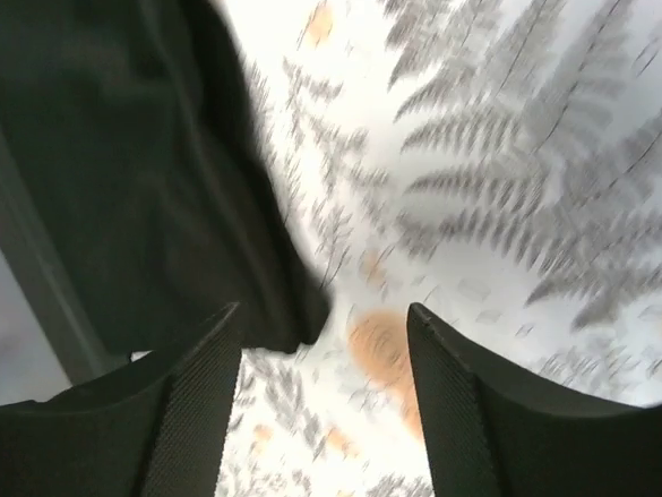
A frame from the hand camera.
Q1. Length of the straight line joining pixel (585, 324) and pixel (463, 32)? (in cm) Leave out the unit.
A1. 11.8

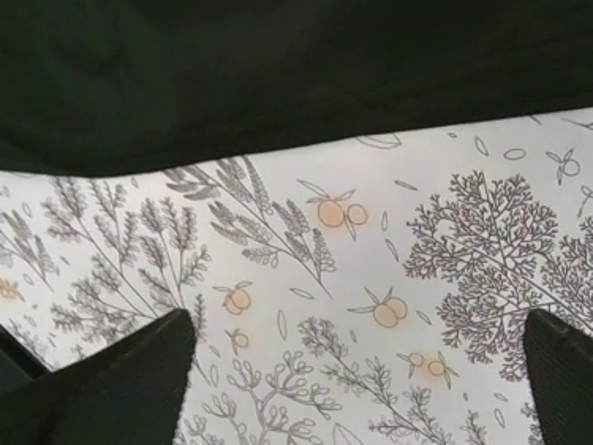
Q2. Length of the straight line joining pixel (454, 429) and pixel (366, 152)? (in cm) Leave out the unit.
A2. 12.3

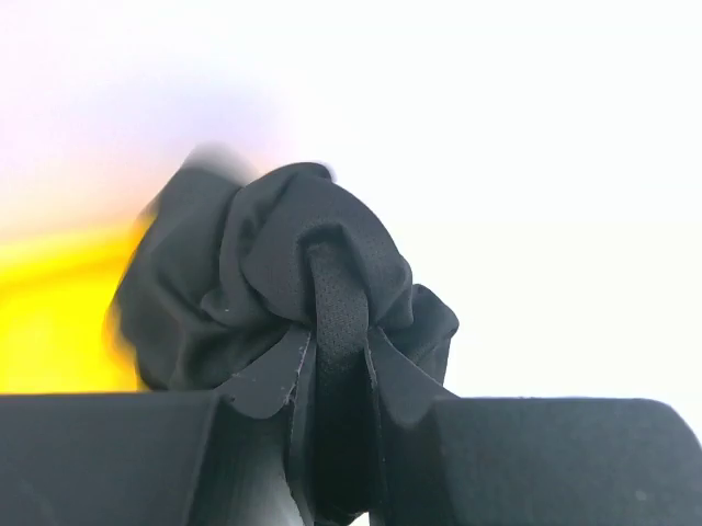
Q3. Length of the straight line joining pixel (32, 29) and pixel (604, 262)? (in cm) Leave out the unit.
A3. 63.2

